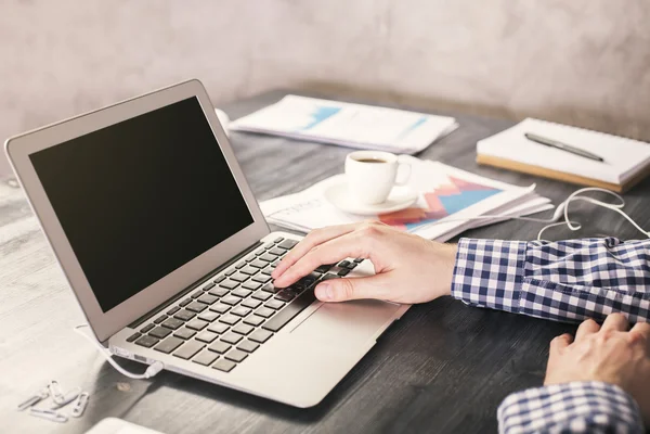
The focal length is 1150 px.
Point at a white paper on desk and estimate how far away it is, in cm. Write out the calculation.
Location: (427, 211)
Edge pixels: (262, 211), (546, 200)
Apparent span = √((546 − 262)² + (211 − 200)²) = 284 px
True span ≈ 33.4 cm
Distance from the camera = focal length × true span ÷ apparent span = 1150 × 33.4 ÷ 284 = 135.2 cm
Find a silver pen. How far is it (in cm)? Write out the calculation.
Location: (562, 147)
Edge pixels: (523, 135), (603, 160)
Apparent span = √((603 − 523)² + (160 − 135)²) = 84 px
True span ≈ 11.0 cm
Distance from the camera = focal length × true span ÷ apparent span = 1150 × 11.0 ÷ 84 = 150.6 cm
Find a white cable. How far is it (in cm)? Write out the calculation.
Location: (558, 213)
Edge pixels: (419, 228), (623, 206)
Apparent span = √((623 − 419)² + (228 − 206)²) = 205 px
True span ≈ 23.9 cm
Distance from the camera = focal length × true span ÷ apparent span = 1150 × 23.9 ÷ 205 = 134.1 cm
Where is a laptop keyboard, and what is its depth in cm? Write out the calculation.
Location: (235, 309)
Edge pixels: (138, 344), (361, 259)
Apparent span = √((361 − 138)² + (344 − 259)²) = 239 px
True span ≈ 22.6 cm
Distance from the camera = focal length × true span ÷ apparent span = 1150 × 22.6 ÷ 239 = 108.7 cm
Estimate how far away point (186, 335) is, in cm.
105.9
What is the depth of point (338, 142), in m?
1.570
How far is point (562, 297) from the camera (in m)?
1.118
